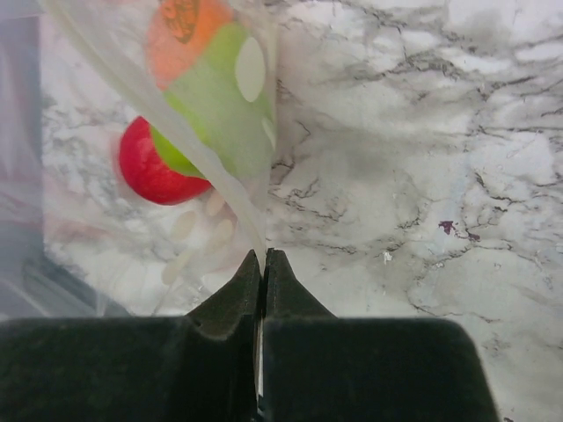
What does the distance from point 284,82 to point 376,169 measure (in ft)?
0.33

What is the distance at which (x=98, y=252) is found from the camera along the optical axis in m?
0.44

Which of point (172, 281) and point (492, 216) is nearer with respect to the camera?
point (492, 216)

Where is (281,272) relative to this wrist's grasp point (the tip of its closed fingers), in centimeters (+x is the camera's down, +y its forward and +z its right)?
(0.0, -3.7, 0.5)

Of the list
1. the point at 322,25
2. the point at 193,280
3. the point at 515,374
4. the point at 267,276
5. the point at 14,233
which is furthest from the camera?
the point at 14,233

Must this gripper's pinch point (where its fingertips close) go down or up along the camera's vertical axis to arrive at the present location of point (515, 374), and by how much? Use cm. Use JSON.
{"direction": "down", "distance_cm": 8.3}

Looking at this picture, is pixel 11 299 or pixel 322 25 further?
pixel 11 299

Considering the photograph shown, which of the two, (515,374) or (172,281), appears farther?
(172,281)

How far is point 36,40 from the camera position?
1.443 ft

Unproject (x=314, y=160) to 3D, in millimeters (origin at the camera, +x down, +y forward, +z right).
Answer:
(-41, 266, 23)

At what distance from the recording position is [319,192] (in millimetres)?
268

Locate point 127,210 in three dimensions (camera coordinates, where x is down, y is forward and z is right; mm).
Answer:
(-3, 394, -179)

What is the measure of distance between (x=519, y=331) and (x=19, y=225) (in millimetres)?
656

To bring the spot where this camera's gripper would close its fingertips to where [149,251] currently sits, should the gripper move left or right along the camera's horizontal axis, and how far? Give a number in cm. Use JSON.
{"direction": "left", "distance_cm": 14.6}

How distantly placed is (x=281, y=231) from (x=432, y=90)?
153 millimetres

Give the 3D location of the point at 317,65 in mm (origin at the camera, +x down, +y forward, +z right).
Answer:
(-109, 253, 24)

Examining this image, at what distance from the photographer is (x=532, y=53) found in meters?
0.19

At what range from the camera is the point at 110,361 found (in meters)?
0.03

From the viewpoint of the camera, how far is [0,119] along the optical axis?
493 millimetres

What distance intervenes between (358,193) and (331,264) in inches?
2.37

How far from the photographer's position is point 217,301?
88 millimetres

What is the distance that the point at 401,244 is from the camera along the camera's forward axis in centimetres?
24.1

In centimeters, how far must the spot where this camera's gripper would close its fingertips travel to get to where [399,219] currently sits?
12.6

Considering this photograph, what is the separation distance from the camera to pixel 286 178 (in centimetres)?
28.1

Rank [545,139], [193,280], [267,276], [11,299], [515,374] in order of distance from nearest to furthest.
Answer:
[267,276] < [545,139] < [515,374] < [193,280] < [11,299]

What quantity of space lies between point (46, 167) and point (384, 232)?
1.542ft

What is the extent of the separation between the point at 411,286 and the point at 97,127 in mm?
379
